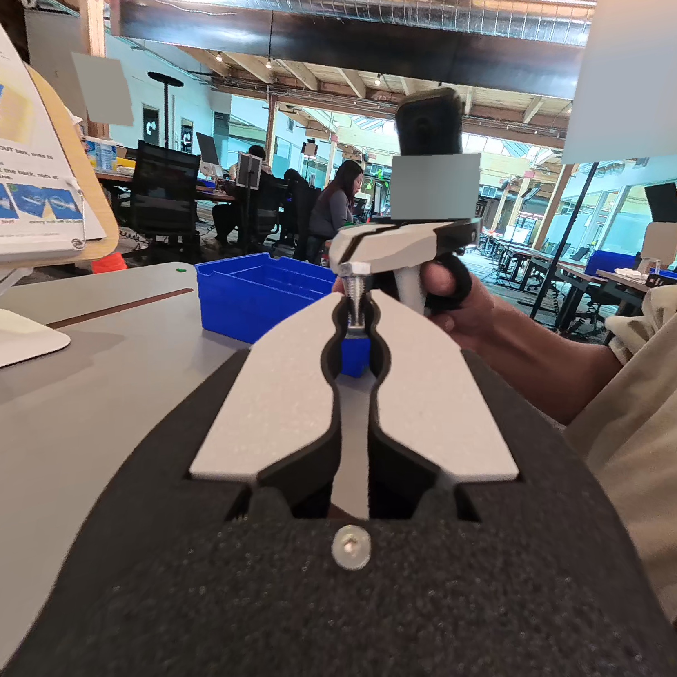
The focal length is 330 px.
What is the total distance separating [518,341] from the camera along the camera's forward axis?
0.307 metres

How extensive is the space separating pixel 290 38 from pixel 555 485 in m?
5.246

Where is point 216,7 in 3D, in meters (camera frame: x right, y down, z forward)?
(-1.493, -4.096, 3.901)

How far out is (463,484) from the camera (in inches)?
2.46

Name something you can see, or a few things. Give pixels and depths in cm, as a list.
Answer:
- blue bin (262, 292): 46.6 cm
- nut (355, 268): 13.4 cm
- stand (16, 339): 41.7 cm
- grey table (92, 373): 39.0 cm

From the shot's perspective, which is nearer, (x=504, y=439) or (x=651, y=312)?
(x=504, y=439)

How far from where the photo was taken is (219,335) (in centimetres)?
52.9

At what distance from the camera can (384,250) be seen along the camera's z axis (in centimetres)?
15.4

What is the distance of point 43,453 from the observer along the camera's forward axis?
0.287m

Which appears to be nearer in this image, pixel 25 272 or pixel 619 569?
pixel 619 569

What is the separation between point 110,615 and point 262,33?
543.7 cm

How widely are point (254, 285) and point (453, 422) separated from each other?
427 millimetres

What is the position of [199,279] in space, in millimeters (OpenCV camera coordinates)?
(-203, -89, 494)

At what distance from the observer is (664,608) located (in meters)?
0.210

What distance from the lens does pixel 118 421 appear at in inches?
13.05

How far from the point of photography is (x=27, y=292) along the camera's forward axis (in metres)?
0.543

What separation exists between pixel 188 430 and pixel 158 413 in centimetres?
31.6

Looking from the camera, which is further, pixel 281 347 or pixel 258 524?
pixel 281 347
